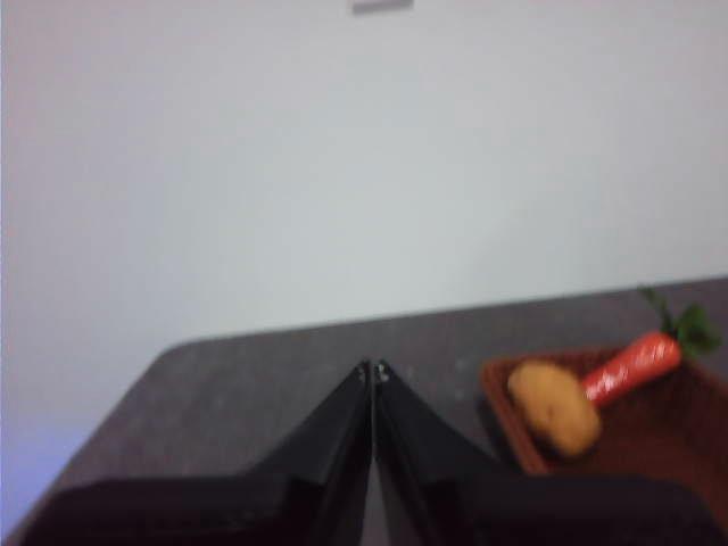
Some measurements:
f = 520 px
**Question:** Which one is more in the foreground, the basket near (x=660, y=455) or the point at (x=445, y=399)?
**Answer:** The basket near (x=660, y=455)

**Question:** Which one is more in the foreground, the point at (x=346, y=217) or the point at (x=180, y=497)?
**Answer:** The point at (x=180, y=497)

**Question:** Which one is more in the foreground, the point at (x=688, y=432) or the point at (x=76, y=51)?
**Answer:** The point at (x=688, y=432)

**Question:** Length of the straight line joining the point at (x=445, y=399) and the basket near (x=660, y=455), in inches? Roughly is fine.
**Answer:** About 8 inches

**Question:** Tell me how far into the scene the point at (x=560, y=143) sits, measured from the camera. Measure in inches. Roughly is fine.
**Answer:** About 30 inches

**Question:** distance from the point at (x=346, y=217) to the point at (x=688, y=432), in inches? Roughly is fine.
**Answer:** About 20 inches

**Question:** Checking: how far is the point at (x=41, y=97) from my camera right now, in inches? Roughly is fine.
**Answer:** About 28 inches

